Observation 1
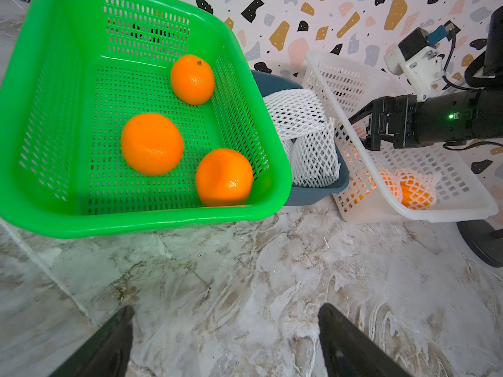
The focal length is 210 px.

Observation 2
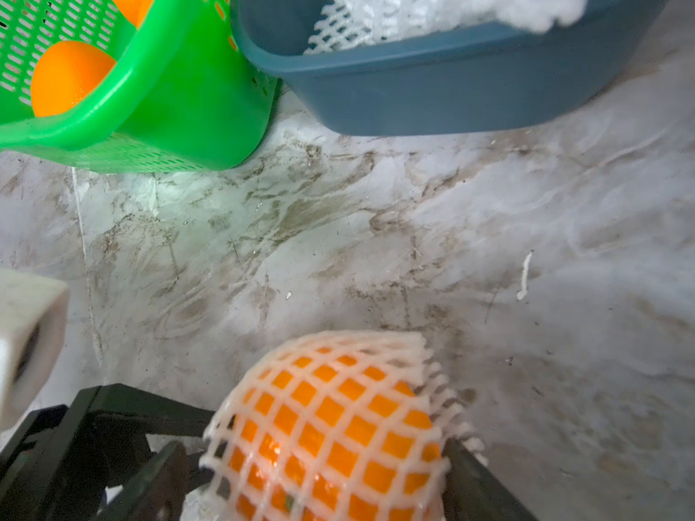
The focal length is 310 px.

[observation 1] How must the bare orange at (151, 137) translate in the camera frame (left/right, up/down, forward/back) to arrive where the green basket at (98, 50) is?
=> 12.0 cm to the left, 15.8 cm up, 10.3 cm forward
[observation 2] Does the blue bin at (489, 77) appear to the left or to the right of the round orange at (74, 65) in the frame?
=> right
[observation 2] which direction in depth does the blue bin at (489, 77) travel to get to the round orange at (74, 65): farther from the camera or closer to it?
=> farther
